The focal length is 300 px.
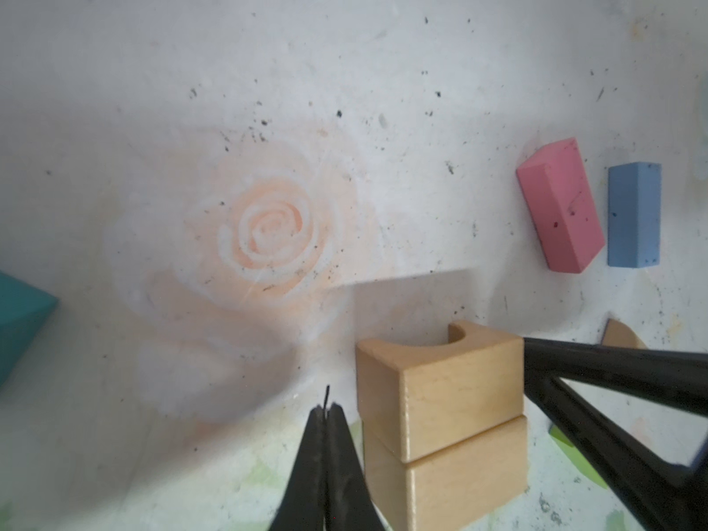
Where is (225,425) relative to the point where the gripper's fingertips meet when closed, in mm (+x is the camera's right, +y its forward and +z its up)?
(-34, 4, -3)

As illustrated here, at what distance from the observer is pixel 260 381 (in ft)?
0.341

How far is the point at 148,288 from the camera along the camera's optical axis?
0.281 ft

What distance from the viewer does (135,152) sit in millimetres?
81

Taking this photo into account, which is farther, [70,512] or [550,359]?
[550,359]

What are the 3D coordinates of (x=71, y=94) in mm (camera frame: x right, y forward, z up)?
(-77, 74, 44)

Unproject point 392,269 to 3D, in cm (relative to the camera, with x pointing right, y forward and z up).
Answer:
(1.6, 12.8, -0.1)

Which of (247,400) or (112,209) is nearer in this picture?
(112,209)

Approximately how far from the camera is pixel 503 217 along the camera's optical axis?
0.159 metres

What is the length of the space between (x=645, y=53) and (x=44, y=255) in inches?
13.56

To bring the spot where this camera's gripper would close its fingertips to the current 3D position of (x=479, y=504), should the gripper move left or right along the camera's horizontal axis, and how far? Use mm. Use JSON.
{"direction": "right", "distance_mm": 55}

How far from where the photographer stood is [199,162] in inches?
3.54

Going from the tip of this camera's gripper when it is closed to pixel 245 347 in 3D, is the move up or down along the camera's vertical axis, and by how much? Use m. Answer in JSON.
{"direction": "up", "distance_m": 0.022}

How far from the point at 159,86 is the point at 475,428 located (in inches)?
5.87

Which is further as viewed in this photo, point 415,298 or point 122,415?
point 415,298

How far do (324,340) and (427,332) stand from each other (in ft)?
0.166

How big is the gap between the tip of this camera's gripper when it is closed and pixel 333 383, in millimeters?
23

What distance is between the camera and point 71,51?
2.86 inches

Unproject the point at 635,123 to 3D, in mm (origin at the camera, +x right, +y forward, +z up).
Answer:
(189, 217, 90)

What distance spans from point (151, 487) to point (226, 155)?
101 mm

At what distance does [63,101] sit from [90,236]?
1.36 inches

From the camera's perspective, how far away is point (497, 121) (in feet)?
0.503

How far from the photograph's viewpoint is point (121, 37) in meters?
0.078

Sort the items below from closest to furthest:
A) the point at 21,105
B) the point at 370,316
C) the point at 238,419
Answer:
the point at 21,105, the point at 238,419, the point at 370,316

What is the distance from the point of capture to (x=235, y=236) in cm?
9.7

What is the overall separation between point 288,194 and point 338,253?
0.093ft

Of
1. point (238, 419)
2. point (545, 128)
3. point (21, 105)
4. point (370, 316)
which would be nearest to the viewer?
point (21, 105)
